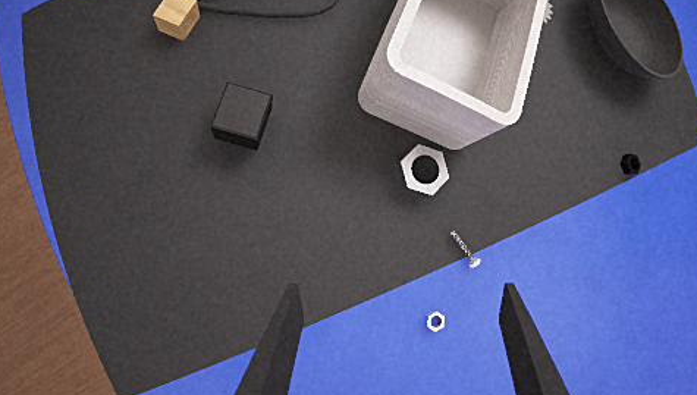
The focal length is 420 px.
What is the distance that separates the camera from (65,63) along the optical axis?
26.2 cm

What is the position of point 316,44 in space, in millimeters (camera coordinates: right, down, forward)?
(-26, -113, 301)

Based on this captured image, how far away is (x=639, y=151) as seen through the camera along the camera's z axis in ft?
1.17

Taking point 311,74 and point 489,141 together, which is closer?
point 311,74

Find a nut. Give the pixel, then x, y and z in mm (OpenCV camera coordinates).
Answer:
[433,168], at (61, -21, 299)

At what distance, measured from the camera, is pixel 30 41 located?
0.843 ft

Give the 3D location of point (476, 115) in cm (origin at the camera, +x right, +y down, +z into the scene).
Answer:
(7.6, -5.1, 24.4)

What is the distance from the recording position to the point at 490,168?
31.8 centimetres

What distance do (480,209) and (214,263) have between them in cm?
19.7

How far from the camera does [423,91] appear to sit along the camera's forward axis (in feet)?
0.79

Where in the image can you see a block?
[241, 116]

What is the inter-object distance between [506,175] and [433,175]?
68 mm

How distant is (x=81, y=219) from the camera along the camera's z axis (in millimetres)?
254

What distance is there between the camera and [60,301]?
981 millimetres

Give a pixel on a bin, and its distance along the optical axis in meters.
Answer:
(460,38), 0.323 meters

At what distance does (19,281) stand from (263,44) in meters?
1.16

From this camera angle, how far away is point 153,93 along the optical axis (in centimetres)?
27.4

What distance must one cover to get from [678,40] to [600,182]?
0.20m

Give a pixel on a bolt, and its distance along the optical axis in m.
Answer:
(465, 250), 0.298 m
